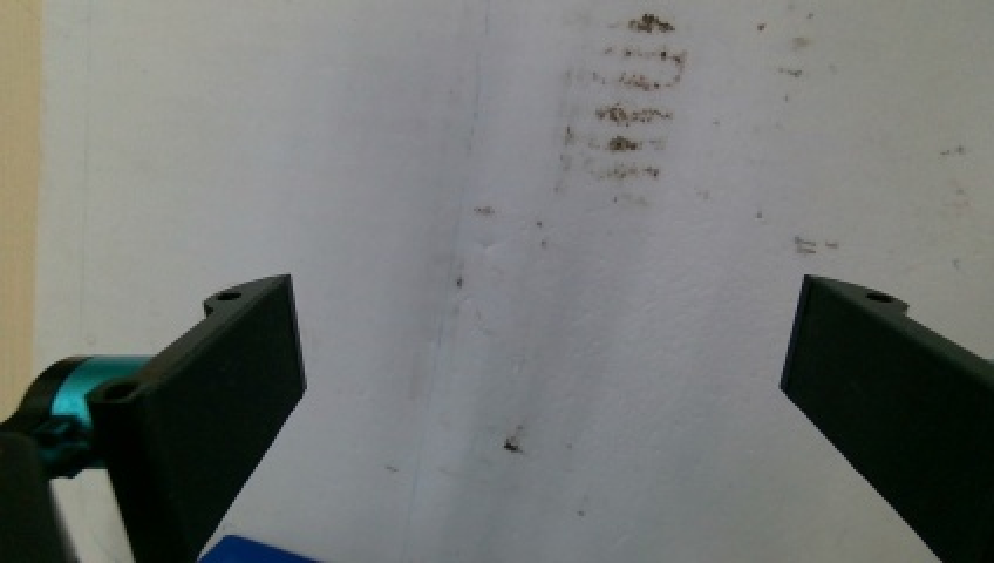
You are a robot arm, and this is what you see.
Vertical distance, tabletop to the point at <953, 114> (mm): 0
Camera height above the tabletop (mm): 210
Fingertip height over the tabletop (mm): 99
